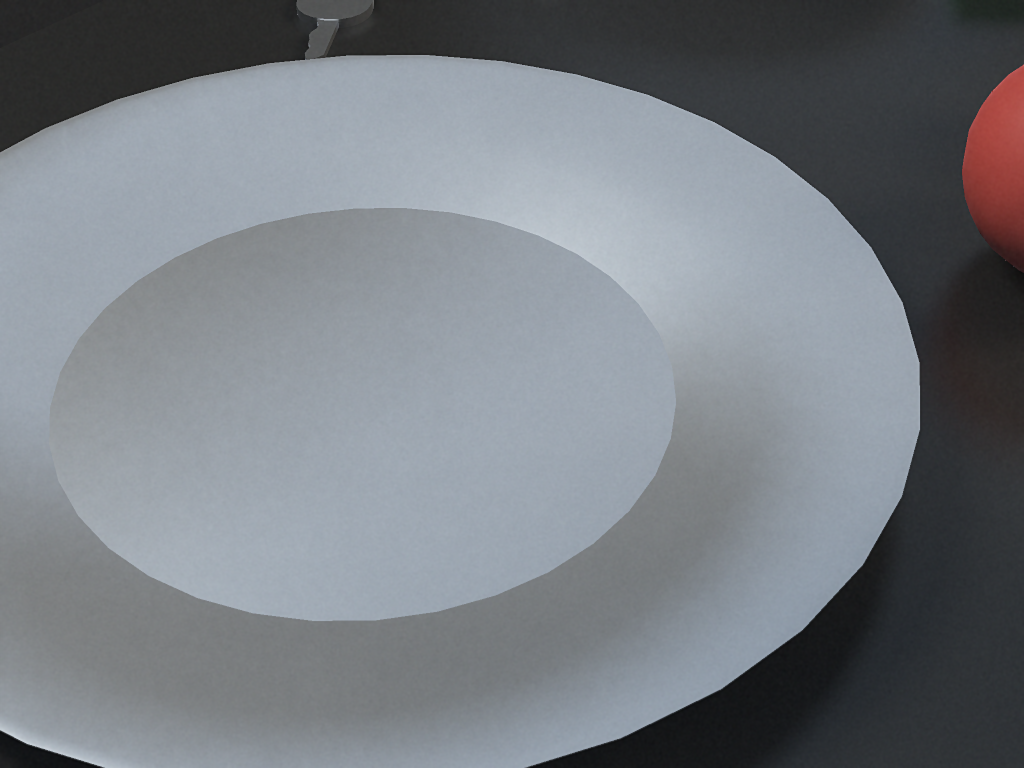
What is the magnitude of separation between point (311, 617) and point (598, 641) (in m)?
0.06

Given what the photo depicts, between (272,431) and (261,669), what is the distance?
0.07 m

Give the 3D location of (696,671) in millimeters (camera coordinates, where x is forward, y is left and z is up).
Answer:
(329, -34, -53)

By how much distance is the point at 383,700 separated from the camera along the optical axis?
13.02 inches

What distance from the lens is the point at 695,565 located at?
1.174 ft

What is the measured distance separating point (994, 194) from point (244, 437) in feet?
0.61

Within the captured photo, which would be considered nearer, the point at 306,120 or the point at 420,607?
the point at 420,607

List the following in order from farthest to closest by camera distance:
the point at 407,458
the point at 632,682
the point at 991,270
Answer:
the point at 991,270
the point at 407,458
the point at 632,682

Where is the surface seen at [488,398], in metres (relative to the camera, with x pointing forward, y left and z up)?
(0.409, 0.005, -0.003)

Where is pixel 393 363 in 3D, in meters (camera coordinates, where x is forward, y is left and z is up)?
(0.418, 0.028, 0.005)

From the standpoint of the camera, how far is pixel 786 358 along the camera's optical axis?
1.334 ft

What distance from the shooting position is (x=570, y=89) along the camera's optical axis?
1.589ft

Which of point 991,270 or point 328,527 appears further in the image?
point 991,270

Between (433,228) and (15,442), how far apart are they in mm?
123

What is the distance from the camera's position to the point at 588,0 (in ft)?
1.83

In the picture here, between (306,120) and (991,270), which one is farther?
(306,120)

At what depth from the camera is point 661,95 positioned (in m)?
0.52

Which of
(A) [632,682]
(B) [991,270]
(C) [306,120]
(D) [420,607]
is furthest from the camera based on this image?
(C) [306,120]

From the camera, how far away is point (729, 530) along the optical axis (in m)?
0.36

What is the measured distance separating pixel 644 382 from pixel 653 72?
0.15m

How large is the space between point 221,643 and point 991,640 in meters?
0.15

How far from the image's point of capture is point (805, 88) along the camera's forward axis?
518 millimetres

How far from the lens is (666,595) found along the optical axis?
13.83 inches
